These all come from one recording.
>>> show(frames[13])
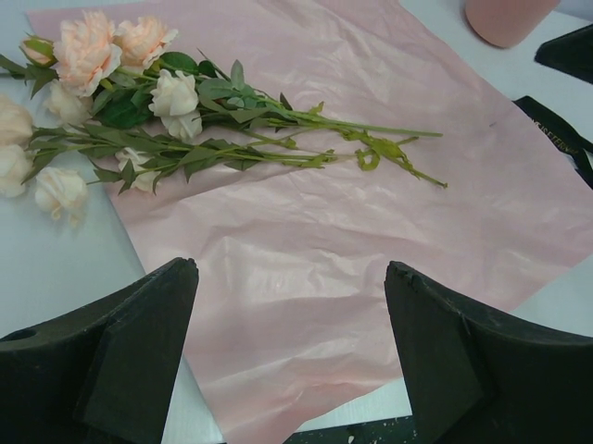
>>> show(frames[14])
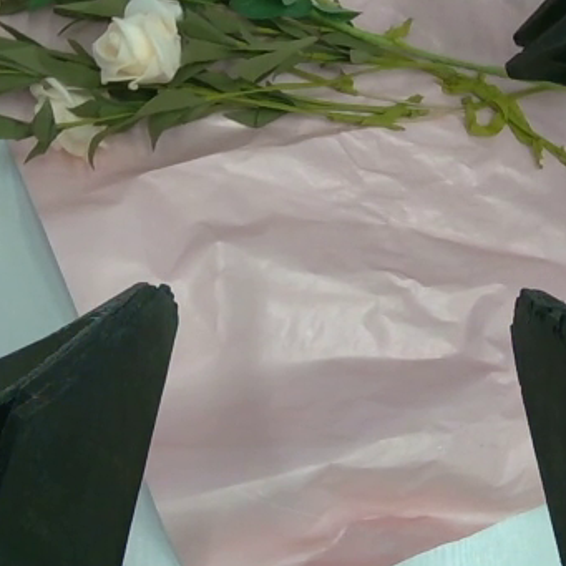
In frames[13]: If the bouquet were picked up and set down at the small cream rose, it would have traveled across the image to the left.
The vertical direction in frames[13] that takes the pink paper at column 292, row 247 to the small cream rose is up.
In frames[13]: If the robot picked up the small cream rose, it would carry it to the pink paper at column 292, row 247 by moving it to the right in the frame.
